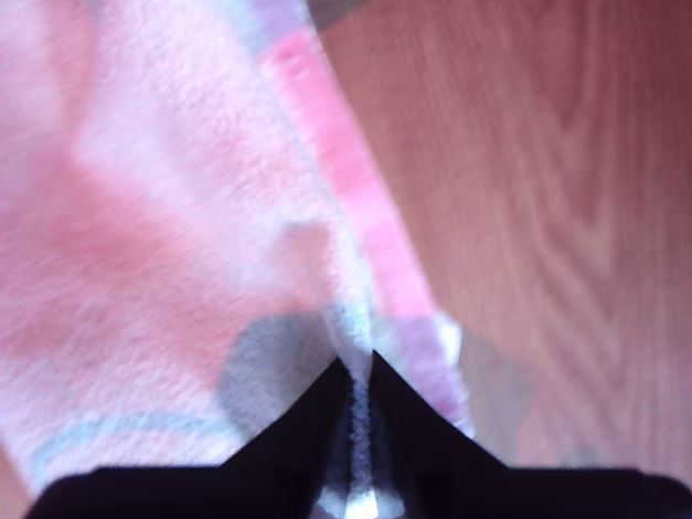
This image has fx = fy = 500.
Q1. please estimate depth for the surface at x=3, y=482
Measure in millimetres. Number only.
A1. 144

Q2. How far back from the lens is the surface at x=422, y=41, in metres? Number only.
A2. 0.17

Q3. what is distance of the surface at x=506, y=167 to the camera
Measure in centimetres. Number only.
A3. 18

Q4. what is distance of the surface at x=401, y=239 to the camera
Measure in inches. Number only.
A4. 7

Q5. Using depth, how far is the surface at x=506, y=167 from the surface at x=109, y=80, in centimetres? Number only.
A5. 13

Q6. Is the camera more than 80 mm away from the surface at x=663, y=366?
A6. Yes.

